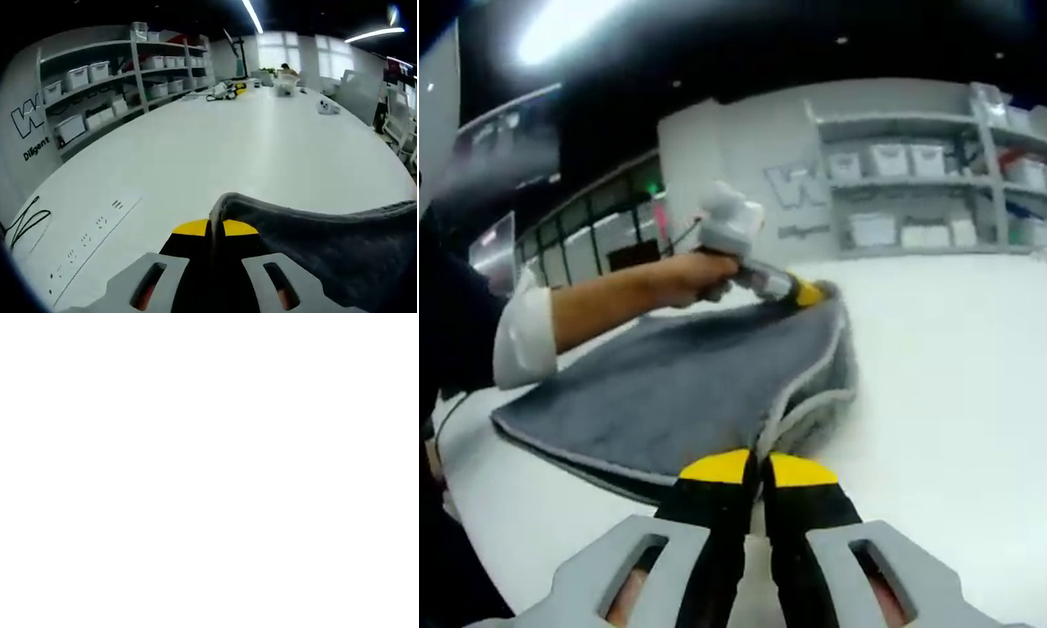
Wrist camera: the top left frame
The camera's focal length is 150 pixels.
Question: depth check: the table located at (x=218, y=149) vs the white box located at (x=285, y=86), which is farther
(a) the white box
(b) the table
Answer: (a) the white box

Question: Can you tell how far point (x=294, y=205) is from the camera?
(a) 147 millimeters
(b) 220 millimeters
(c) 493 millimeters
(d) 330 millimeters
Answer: (a) 147 millimeters

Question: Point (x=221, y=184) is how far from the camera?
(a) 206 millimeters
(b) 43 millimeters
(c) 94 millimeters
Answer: (a) 206 millimeters

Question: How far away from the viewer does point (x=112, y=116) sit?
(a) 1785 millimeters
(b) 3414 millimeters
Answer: (a) 1785 millimeters

